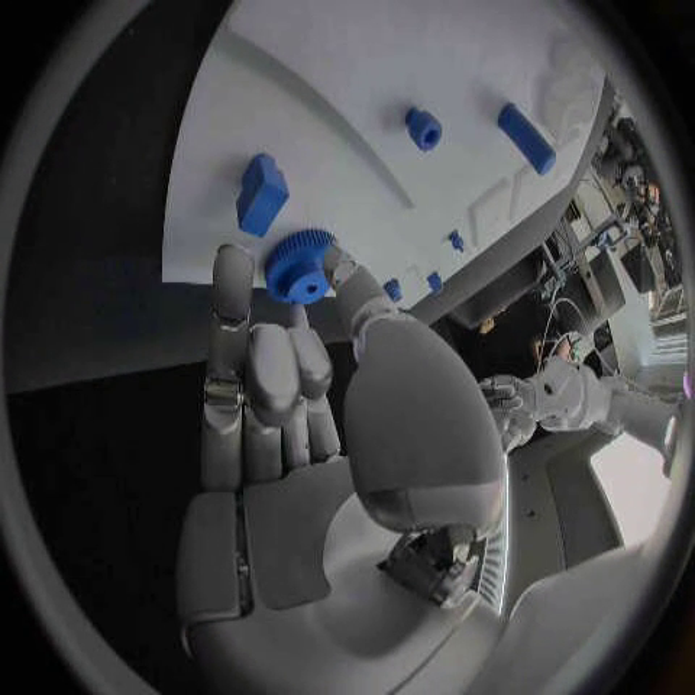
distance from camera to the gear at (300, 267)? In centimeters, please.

12.2 cm

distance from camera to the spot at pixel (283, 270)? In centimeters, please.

12.2 cm

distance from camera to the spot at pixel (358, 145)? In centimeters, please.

7.6 cm

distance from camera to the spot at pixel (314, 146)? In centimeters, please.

7.0 cm

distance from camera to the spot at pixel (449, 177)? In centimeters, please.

10.7 cm

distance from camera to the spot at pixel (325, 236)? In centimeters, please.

12.2 cm

